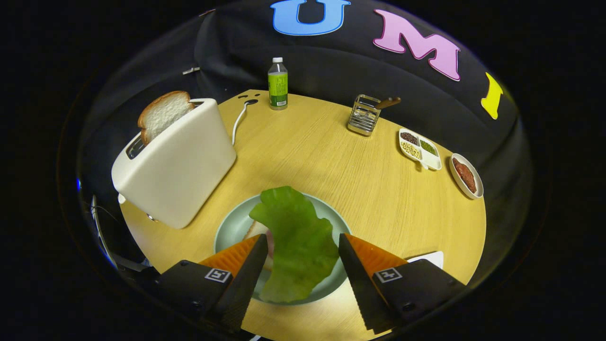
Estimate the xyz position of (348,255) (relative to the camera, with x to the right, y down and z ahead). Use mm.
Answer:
(34, 73, 108)

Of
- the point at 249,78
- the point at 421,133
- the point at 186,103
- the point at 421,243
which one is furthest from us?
the point at 249,78

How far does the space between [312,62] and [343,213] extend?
629mm

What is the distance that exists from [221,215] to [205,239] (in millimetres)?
59

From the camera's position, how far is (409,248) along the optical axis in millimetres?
210

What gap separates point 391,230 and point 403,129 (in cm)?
41.1

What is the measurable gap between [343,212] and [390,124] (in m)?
0.458

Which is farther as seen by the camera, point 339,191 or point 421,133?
point 421,133

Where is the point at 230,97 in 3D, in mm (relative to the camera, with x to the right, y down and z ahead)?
(-449, -535, 717)

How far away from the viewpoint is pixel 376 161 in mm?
348

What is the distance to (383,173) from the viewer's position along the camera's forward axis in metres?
0.324

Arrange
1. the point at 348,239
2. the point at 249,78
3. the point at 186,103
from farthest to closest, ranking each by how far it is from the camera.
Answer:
the point at 249,78
the point at 186,103
the point at 348,239

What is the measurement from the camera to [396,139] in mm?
427

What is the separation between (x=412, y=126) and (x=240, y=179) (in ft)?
2.231

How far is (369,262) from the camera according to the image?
0.284 feet

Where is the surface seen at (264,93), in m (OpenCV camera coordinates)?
(-0.201, -0.452, 0.616)

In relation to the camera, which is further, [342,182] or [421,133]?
[421,133]

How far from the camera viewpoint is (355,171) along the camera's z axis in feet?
1.055

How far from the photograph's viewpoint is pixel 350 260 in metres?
0.102

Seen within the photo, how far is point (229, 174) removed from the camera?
0.949 feet

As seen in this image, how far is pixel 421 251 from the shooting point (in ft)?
0.662

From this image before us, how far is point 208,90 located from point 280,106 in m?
0.565

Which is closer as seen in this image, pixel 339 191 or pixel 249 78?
pixel 339 191
